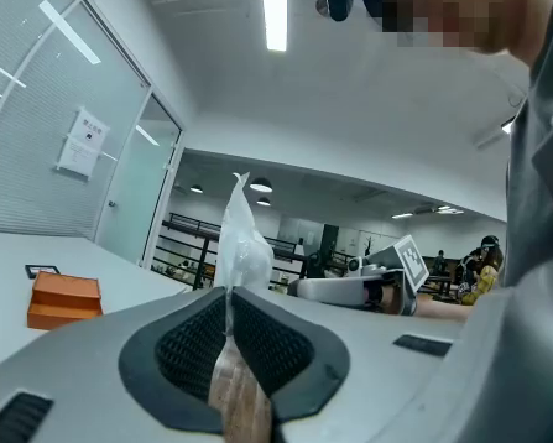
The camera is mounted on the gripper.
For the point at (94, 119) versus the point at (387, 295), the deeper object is the point at (94, 119).
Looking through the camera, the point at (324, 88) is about 101 in away.
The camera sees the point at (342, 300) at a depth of 8 in.
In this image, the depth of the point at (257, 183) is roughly 157 in.
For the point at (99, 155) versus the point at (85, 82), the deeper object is the point at (99, 155).
